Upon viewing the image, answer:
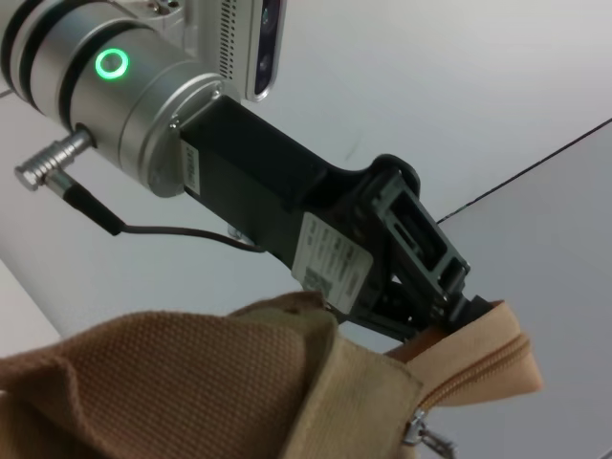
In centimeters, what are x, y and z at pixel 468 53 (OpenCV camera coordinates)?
(19.3, -22.1, 72.3)

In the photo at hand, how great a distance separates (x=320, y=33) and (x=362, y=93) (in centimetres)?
8.7

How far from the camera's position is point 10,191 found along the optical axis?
643 mm

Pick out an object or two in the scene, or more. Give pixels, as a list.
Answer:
- zipper (478,368)

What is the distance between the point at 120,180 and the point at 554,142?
55.9 cm

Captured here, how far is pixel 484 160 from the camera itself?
0.772 m

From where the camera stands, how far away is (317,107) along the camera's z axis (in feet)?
2.309

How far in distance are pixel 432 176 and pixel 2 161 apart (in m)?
0.508

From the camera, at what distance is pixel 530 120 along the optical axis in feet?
2.522

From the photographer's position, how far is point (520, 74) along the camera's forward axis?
74.5 centimetres

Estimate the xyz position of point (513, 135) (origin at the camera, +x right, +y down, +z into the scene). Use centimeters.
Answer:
(26.6, -12.6, 77.0)

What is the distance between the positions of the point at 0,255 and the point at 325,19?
0.462 metres

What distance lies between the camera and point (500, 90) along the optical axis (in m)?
0.747

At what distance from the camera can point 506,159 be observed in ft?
2.554

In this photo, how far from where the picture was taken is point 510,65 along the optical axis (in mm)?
739
